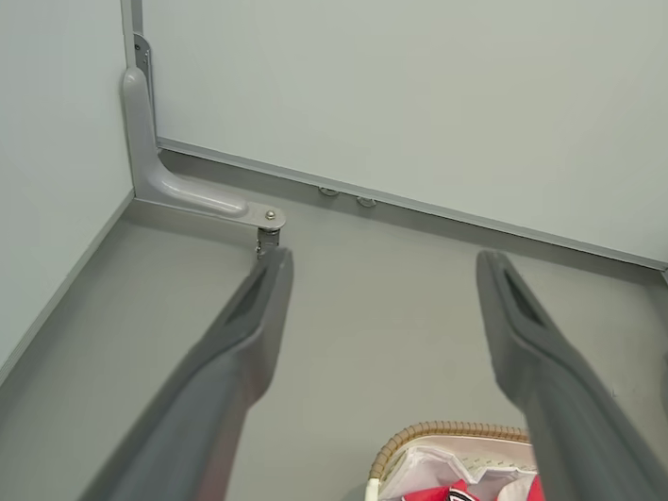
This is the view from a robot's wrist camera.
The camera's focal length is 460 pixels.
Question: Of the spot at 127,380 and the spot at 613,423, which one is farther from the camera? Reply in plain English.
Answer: Probably the spot at 127,380.

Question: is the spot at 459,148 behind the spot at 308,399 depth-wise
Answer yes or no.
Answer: Yes.

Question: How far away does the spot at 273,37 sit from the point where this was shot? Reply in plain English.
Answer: Approximately 608 millimeters.

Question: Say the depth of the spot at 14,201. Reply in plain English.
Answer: That's 405 millimeters.

